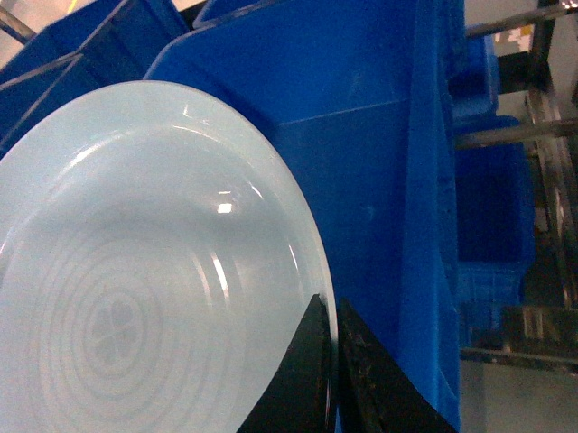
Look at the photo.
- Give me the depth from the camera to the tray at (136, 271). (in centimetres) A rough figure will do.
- 14 cm
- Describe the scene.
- A round, white, plate-like object fills much of the left side, with the dark tip of a gripper at its edge. Behind it are blue bins, with metal bars or rails along the right side.
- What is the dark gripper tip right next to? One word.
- Plate
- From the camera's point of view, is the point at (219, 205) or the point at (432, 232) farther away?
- the point at (432, 232)
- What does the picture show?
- It shows a round white dish-like object at a dark gripper's tip, in front of blue bins.
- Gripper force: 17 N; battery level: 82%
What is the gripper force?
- The gripper force is 17 N.
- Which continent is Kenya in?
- Africa
